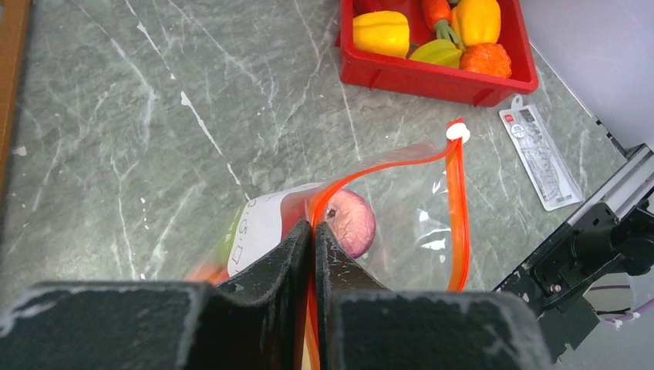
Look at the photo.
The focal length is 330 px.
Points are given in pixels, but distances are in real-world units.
**Pixel x=106, y=181 and pixel x=67, y=100: distance? No need to be exact. Answer in a sentence.**
Pixel x=67, y=100 lies at a distance from pixel x=106, y=181 of about 4 inches.

**From where the camera sits, does pixel x=21, y=124 lie nearer than pixel x=610, y=102?**
yes

**please estimate depth for pixel x=587, y=76
No need to be exact. Answer in a sentence.**
The distance from the camera to pixel x=587, y=76 is 24 inches.

**Could you check if pixel x=514, y=249 is closer to the camera than 8 inches?**
no

**Let me know how far beyond pixel x=106, y=181 pixel x=288, y=15 sits along the viewing direction. No need to be exact. Answer in a sentence.**
The offset in depth of pixel x=288, y=15 relative to pixel x=106, y=181 is 5 inches.

**What's the camera's distance to pixel x=67, y=100? No need to be exact. Answer in a sentence.**
The z-distance from the camera to pixel x=67, y=100 is 15 inches.

